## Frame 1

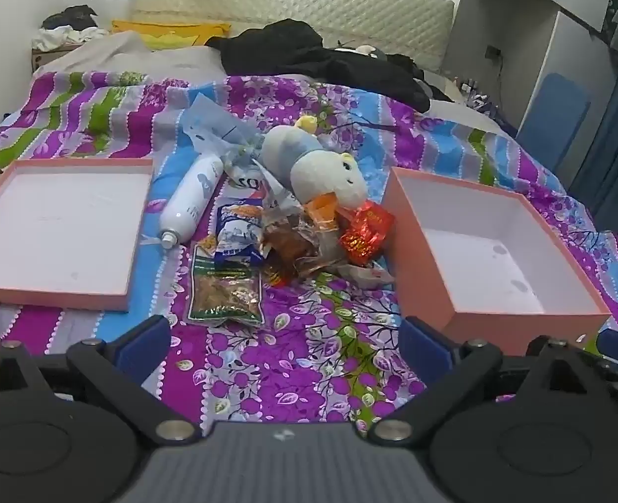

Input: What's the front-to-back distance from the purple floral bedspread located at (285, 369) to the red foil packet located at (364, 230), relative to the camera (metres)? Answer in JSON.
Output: {"value_m": 0.140}
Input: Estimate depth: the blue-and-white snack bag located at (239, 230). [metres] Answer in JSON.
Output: {"value_m": 0.526}
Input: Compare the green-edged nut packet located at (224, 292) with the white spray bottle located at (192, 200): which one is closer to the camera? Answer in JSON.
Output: {"value": "green-edged nut packet"}
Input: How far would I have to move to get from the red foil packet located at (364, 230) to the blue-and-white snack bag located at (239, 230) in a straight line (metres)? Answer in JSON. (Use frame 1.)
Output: {"value_m": 0.189}
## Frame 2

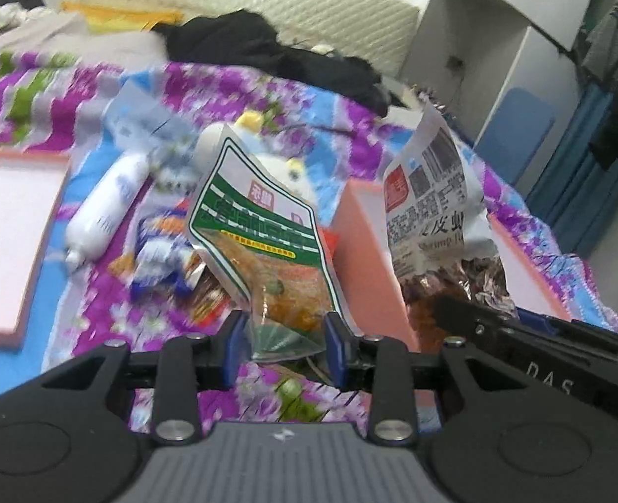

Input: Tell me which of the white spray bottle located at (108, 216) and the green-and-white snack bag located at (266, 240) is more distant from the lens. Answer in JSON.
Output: {"value": "white spray bottle"}
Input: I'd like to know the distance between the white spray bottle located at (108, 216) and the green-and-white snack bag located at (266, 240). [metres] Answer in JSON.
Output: {"value_m": 0.312}
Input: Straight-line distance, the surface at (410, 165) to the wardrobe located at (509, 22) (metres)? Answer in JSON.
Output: {"value_m": 2.129}
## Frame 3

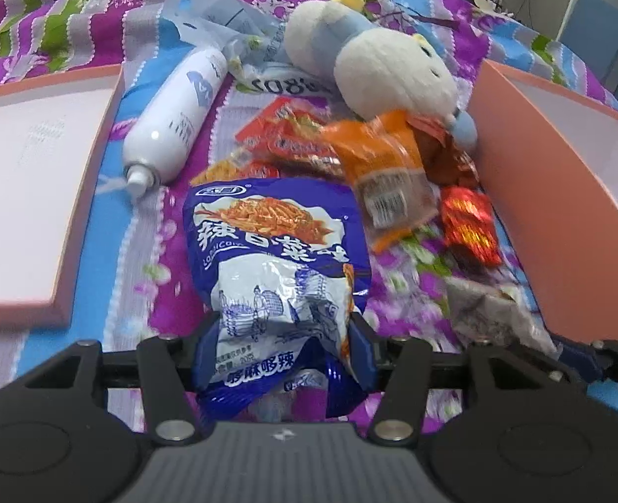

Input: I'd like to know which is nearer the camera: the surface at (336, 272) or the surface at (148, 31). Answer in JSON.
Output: {"value": "surface at (336, 272)"}
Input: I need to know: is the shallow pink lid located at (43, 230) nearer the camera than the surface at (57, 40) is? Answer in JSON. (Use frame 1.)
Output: {"value": true}
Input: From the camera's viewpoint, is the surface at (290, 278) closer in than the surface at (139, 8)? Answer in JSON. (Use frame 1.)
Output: {"value": true}
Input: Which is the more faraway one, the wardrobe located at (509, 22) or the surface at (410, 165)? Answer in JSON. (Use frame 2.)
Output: {"value": "wardrobe located at (509, 22)"}
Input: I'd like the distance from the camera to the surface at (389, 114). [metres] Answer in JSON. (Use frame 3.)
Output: {"value_m": 0.315}
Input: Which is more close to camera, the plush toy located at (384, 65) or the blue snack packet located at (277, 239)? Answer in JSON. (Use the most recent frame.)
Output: {"value": "blue snack packet"}
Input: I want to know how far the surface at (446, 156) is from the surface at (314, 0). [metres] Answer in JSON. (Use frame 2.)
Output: {"value_m": 1.915}
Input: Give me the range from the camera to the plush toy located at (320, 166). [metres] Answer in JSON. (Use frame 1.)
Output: {"value_m": 0.583}
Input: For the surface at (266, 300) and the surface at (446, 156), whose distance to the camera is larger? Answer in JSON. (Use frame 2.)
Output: {"value": "surface at (446, 156)"}
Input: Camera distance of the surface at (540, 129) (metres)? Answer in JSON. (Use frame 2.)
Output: {"value_m": 1.515}
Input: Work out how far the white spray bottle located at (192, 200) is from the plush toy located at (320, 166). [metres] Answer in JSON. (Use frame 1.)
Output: {"value_m": 0.211}
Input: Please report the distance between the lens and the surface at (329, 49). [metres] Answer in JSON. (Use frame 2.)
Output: {"value_m": 1.487}
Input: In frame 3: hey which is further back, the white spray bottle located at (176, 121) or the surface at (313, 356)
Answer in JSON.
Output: {"value": "white spray bottle located at (176, 121)"}
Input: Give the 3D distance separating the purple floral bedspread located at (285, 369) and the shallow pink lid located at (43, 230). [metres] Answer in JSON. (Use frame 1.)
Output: {"value_m": 0.439}
